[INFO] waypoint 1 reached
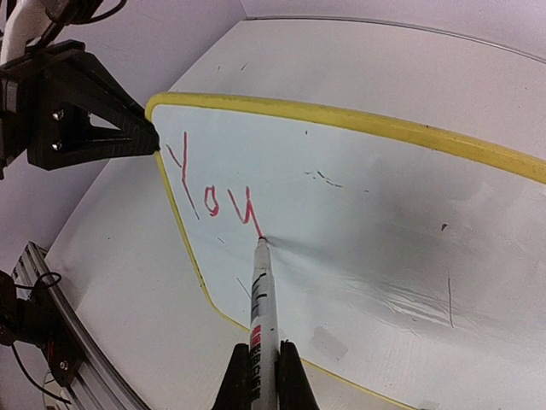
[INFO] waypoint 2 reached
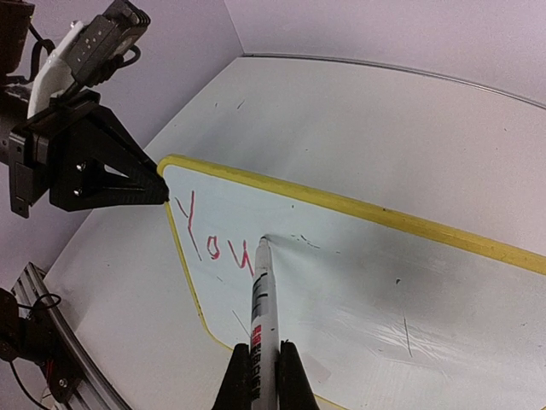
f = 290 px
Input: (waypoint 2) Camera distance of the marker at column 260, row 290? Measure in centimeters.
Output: 12 centimetres
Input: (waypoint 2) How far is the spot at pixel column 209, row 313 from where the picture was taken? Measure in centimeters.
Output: 26 centimetres
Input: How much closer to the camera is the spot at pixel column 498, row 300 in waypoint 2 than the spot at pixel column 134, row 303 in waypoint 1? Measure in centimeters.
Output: 24 centimetres
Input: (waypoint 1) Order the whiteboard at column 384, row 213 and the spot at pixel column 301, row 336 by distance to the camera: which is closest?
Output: the whiteboard at column 384, row 213
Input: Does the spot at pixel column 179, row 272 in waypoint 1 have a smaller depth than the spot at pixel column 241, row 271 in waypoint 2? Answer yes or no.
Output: no
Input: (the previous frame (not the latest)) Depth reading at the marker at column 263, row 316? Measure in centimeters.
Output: 10 centimetres
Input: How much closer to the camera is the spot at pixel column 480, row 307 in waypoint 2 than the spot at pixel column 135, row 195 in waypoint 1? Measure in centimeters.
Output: 33 centimetres
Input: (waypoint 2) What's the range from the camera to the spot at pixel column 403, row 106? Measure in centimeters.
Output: 44 centimetres
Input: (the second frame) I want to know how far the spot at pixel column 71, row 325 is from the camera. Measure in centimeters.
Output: 38 centimetres
